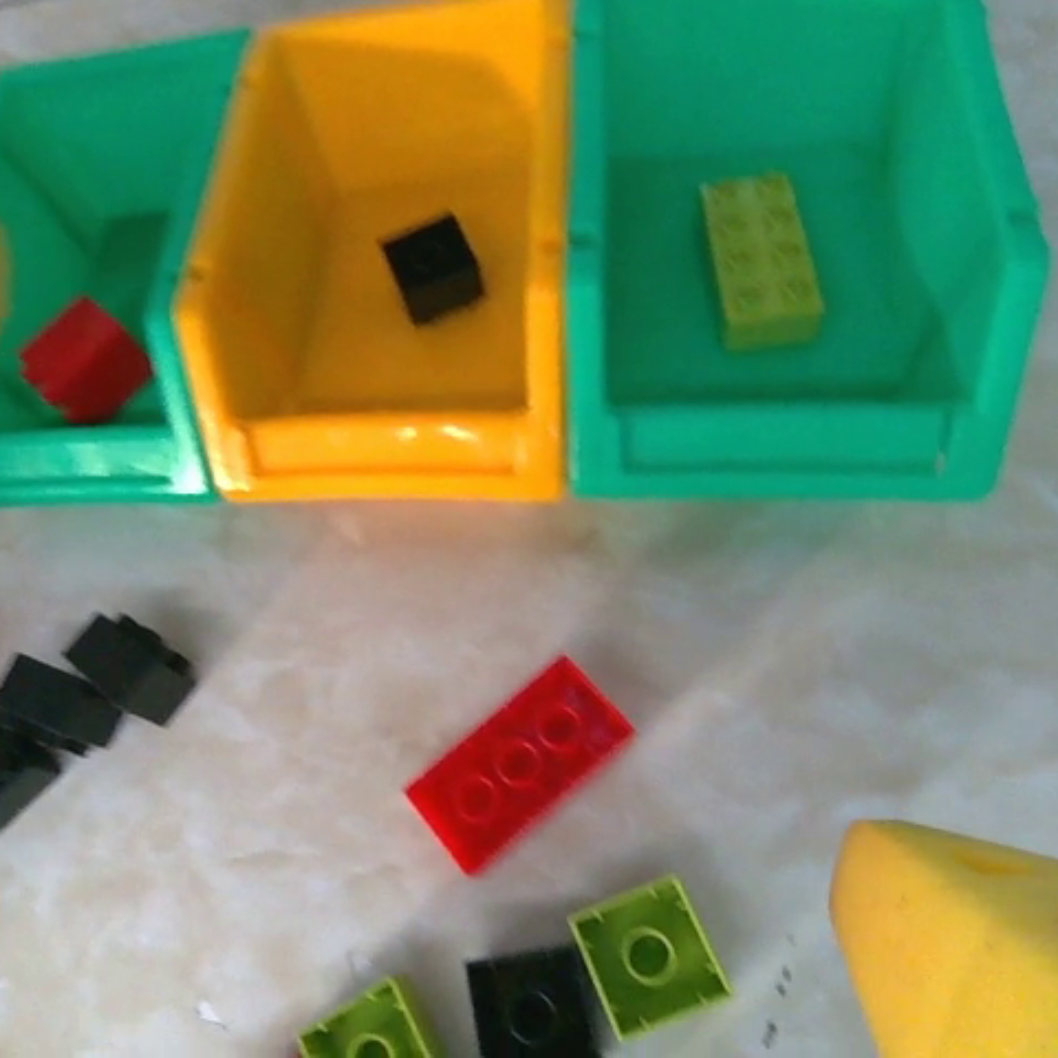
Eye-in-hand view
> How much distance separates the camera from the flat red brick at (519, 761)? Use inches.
~10.2 inches
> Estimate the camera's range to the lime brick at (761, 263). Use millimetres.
~302 millimetres
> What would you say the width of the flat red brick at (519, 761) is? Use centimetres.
~3.2 centimetres
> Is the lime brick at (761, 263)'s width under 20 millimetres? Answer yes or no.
no
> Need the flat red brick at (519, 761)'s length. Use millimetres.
~64 millimetres
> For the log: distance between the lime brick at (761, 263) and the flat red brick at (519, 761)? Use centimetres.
~19.1 centimetres
